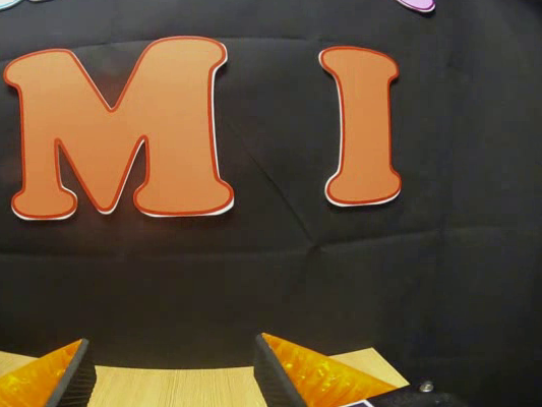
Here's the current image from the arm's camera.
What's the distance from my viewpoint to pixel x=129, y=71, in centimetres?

40.9 centimetres

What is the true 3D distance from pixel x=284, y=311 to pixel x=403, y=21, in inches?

25.9 inches

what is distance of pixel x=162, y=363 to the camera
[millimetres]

533 millimetres

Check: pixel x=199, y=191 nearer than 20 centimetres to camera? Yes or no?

no

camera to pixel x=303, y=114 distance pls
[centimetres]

48.5 centimetres

